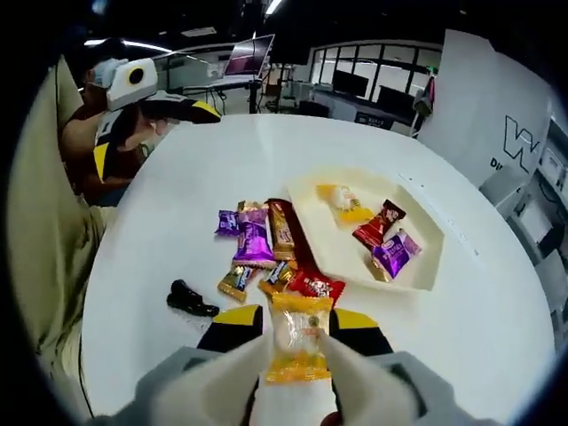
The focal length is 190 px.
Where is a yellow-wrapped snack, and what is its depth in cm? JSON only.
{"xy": [342, 200], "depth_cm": 23.2}
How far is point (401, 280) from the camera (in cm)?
16.9
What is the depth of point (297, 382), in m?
0.100
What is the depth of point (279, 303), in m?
0.142
